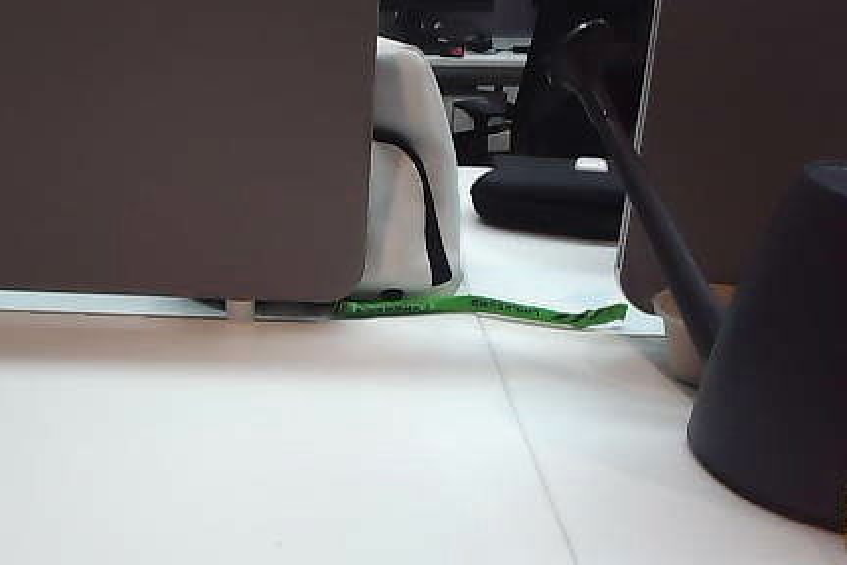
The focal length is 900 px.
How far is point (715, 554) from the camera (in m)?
0.441
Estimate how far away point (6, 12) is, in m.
0.648
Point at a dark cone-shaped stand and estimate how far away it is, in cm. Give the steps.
Location: (816, 352)
Edge pixels: (800, 174), (800, 520)
Apparent span = 520 − 174 = 346 px
Real span ≈ 18.1 cm
Depth = focal length × real span / apparent span = 900 × 18.1 / 346 = 47.1 cm
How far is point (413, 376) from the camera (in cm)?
63.4
